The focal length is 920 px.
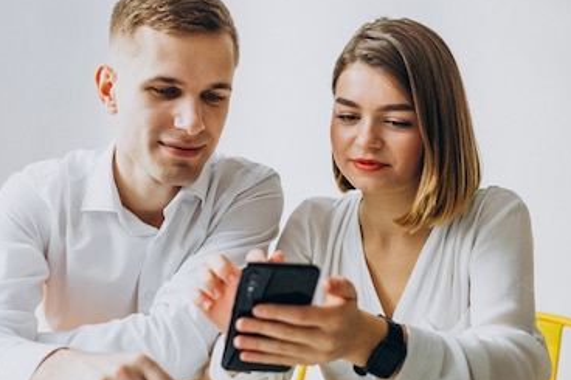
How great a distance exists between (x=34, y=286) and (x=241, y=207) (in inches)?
15.2

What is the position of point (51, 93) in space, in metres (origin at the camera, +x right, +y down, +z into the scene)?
(-0.83, -0.34, 3.32)

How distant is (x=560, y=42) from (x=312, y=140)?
0.81 metres

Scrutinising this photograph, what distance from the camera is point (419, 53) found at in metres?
1.45

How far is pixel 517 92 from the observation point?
2.64m

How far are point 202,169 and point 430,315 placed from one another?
0.46 m

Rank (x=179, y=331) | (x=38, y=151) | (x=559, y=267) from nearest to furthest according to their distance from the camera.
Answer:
(x=179, y=331) < (x=559, y=267) < (x=38, y=151)

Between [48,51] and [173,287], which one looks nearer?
[173,287]

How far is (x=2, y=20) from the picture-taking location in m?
3.43

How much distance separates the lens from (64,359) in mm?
1006

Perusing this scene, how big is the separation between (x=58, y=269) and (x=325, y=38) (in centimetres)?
156

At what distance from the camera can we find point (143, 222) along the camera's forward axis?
5.20 feet

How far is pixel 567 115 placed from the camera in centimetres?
256

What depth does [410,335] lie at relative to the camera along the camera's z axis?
1.07 meters

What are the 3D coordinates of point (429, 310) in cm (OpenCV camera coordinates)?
(23, 19, 144)

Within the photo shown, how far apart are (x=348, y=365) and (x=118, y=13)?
28.2 inches

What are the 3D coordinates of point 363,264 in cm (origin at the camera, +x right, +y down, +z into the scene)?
(13, 12, 151)

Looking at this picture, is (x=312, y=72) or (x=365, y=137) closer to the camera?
(x=365, y=137)

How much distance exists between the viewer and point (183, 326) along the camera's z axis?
4.39ft

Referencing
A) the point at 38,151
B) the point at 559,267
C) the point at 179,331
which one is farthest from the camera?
the point at 38,151

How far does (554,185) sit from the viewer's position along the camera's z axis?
257 cm

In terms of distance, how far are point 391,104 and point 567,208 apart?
1.29m

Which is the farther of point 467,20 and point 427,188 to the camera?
point 467,20
